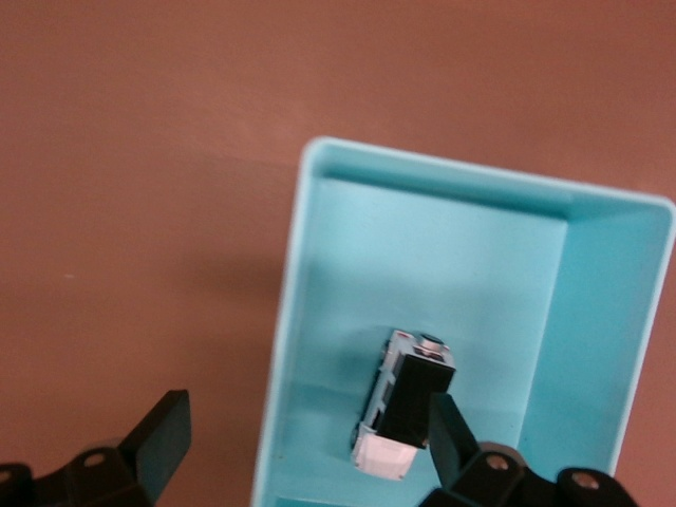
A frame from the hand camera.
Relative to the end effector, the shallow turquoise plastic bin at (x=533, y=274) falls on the right.
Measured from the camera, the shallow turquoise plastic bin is 14.3 inches away.
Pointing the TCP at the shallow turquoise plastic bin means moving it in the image up.
